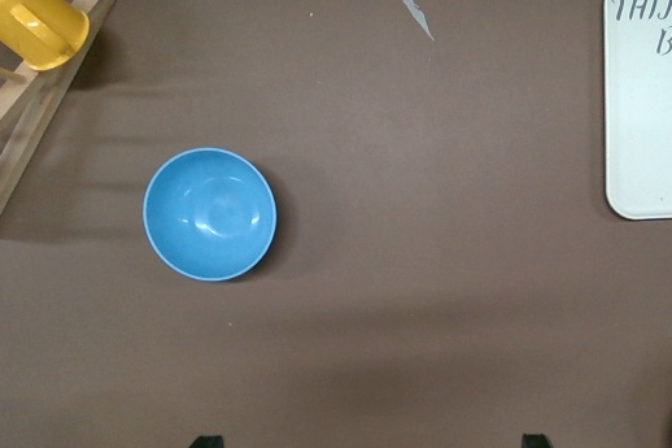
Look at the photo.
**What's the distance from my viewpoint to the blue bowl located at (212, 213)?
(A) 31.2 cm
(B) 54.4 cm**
B

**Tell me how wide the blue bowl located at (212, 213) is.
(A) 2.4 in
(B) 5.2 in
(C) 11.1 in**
B

